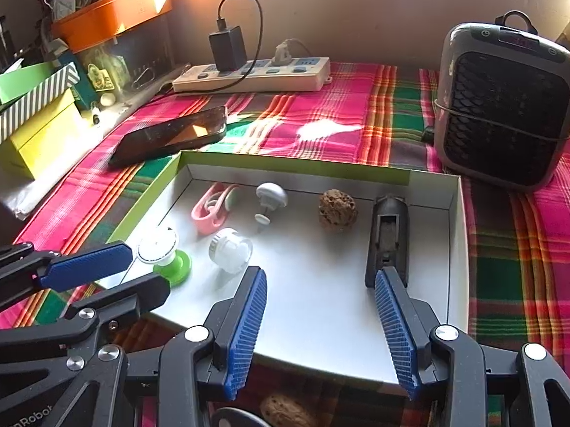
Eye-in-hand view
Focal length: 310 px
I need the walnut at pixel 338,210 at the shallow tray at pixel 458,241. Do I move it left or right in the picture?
right
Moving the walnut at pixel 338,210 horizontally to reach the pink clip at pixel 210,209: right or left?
left
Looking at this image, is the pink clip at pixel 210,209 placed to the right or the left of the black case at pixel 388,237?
left
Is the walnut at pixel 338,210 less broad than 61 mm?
yes
